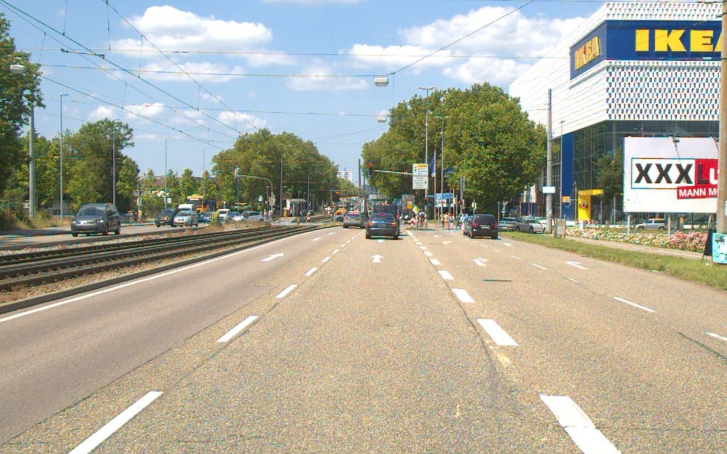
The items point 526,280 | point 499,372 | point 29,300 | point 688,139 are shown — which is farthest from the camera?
point 688,139

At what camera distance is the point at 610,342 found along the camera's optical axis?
1162cm

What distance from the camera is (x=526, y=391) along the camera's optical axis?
8.23m

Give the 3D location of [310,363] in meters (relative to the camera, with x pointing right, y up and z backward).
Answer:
(-0.53, -1.31, -9.64)

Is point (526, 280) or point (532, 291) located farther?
point (526, 280)

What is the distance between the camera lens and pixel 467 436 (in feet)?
21.7

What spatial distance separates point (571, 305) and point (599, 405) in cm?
907

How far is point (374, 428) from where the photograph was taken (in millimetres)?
6834

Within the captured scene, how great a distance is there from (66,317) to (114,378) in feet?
16.8

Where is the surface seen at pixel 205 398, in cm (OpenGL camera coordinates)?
(-128, -133, -783)

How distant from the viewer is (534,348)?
10881 millimetres

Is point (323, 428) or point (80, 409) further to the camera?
point (80, 409)

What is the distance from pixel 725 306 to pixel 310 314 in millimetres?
7910

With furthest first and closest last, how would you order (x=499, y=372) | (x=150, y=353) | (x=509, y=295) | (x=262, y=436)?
1. (x=509, y=295)
2. (x=150, y=353)
3. (x=499, y=372)
4. (x=262, y=436)

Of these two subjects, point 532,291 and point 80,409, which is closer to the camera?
point 80,409

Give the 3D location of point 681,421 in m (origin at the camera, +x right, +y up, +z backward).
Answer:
(2.40, -1.40, -7.08)

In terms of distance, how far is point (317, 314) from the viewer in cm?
1423

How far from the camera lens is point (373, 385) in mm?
8455

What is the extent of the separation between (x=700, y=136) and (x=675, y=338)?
4655 centimetres

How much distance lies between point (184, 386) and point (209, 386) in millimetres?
213

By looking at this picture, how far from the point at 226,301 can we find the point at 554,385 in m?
8.45

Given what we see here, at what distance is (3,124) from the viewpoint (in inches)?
2324

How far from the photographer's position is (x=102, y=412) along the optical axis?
23.9 ft
